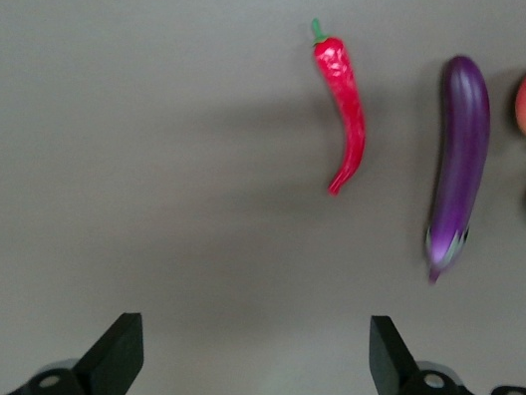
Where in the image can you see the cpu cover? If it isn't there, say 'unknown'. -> unknown
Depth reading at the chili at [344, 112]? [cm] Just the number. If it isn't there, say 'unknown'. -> 37.6
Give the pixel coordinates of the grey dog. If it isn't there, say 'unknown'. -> unknown
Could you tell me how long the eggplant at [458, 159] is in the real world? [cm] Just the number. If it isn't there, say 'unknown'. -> 21.6
